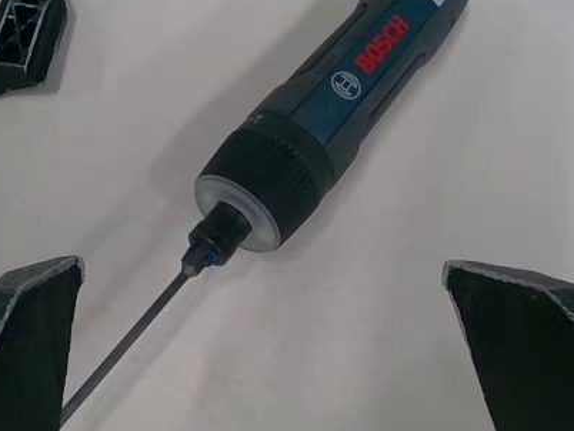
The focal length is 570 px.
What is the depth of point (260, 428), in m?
0.160
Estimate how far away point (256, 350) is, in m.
0.172
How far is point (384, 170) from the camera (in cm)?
21.0
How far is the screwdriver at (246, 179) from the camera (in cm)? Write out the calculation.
Actual span ≈ 3.6 cm
Endpoints: (216, 151), (297, 226)
Apparent span = √((297 - 216)² + (226 - 151)²) = 110 px
Distance from the camera = focal length · actual span / apparent span = 570 · 3.6 / 110 = 18.7 cm
